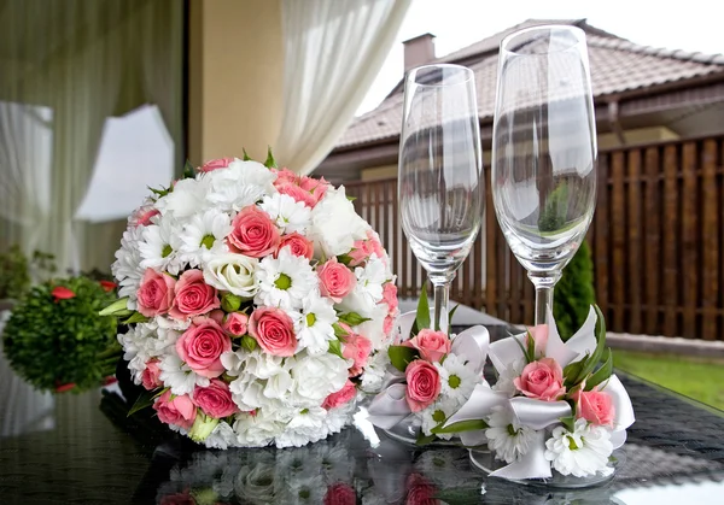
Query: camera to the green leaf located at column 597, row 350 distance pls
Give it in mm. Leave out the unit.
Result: 512
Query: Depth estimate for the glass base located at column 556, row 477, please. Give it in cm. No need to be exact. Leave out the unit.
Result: 50
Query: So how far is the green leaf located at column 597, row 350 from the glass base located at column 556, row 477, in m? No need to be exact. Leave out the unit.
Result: 0.07
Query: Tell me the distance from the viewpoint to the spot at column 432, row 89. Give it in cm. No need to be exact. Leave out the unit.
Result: 60
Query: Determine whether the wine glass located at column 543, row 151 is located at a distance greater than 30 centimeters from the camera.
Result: Yes.
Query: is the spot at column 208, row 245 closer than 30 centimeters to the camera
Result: No.
